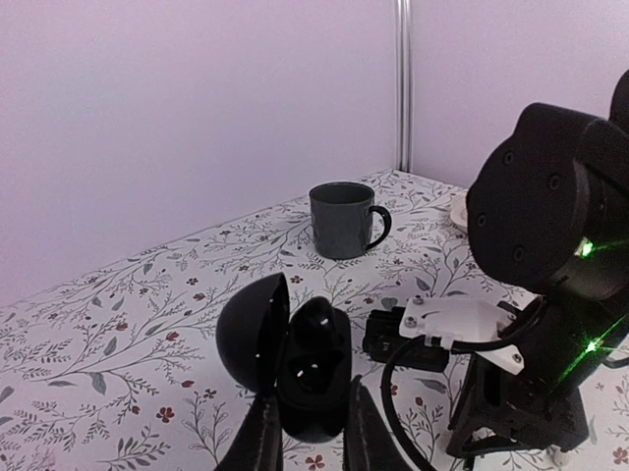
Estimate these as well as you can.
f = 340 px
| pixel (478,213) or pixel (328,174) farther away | pixel (328,174) |
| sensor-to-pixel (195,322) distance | 35.8 centimeters |
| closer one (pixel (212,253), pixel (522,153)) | pixel (522,153) |
